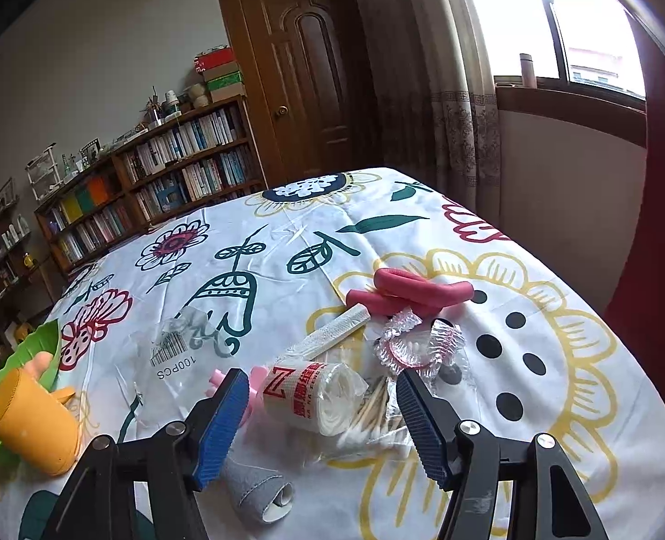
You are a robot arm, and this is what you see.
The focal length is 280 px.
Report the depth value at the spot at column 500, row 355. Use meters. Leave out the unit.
0.156
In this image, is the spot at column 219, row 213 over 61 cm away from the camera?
no
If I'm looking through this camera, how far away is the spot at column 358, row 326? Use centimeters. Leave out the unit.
19.5
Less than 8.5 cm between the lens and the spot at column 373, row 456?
no
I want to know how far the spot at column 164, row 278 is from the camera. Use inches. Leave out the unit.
12.7
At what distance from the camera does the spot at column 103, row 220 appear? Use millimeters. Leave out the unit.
1337
